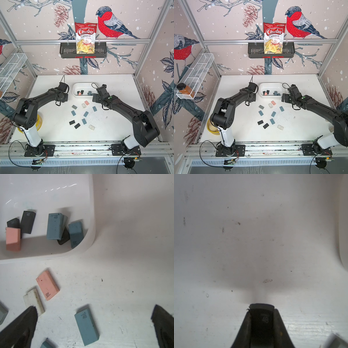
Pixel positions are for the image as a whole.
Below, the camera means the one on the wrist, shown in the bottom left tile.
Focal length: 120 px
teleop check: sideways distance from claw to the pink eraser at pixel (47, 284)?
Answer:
8.5 centimetres left or so.
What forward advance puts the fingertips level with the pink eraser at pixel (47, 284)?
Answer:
Roughly 9.9 centimetres.
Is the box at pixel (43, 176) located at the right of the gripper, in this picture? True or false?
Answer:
False.
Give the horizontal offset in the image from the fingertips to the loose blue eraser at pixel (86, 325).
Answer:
It's 1.4 centimetres left.
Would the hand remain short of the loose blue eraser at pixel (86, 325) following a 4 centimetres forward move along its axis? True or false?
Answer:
True.
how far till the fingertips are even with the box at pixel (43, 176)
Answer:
Roughly 19.9 centimetres ahead of the tips.
